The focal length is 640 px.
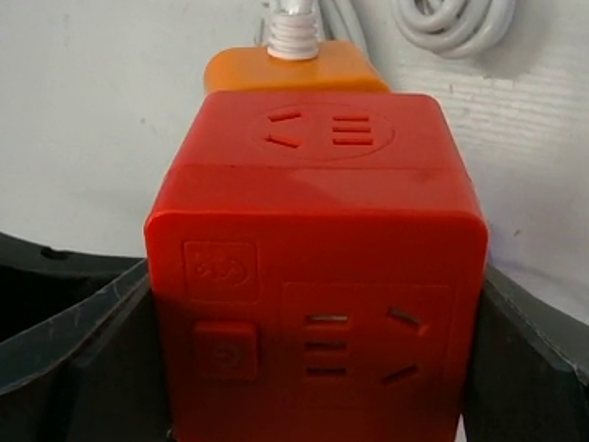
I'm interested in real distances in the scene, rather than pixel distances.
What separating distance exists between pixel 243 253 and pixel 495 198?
19.8cm

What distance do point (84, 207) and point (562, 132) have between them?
0.334 meters

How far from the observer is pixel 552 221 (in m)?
0.266

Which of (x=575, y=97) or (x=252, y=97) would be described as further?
(x=575, y=97)

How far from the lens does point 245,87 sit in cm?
15.8

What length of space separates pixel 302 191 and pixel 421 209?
2.1 centimetres

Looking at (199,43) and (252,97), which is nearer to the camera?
(252,97)

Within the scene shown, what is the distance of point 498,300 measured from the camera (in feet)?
0.353

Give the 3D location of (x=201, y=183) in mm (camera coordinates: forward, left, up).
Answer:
(114, 16, 7)

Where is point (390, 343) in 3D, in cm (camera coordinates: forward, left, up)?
(11.6, -1.7, -2.2)

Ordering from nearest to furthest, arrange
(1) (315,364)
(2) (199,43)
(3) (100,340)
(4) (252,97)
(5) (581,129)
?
(3) (100,340)
(1) (315,364)
(4) (252,97)
(5) (581,129)
(2) (199,43)

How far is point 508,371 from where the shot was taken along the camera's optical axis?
0.098 meters

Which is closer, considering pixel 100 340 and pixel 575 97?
pixel 100 340

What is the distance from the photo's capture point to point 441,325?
0.114m

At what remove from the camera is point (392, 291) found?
0.111 meters

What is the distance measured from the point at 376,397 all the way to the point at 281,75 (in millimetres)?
82

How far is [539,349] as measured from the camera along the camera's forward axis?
87mm

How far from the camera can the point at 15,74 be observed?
1.729 feet

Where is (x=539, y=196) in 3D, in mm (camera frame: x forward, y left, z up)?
(269, -104, 10)

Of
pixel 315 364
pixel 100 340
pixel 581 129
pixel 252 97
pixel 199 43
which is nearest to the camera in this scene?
pixel 100 340

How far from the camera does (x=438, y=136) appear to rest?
0.127m

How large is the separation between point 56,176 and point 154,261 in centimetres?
41.0

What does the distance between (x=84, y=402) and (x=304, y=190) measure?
0.157 ft
